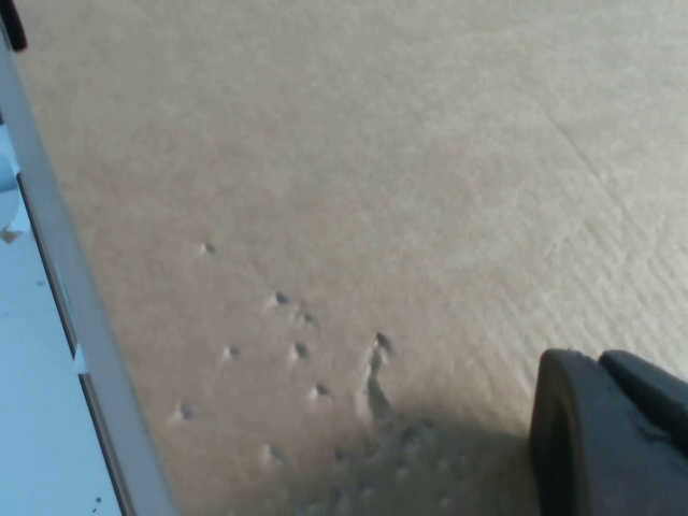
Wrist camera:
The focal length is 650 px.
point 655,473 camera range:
8 centimeters
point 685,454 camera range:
8 centimeters
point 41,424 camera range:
36 centimeters
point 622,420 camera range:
9 centimeters
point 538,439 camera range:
11 centimeters
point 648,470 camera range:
8 centimeters
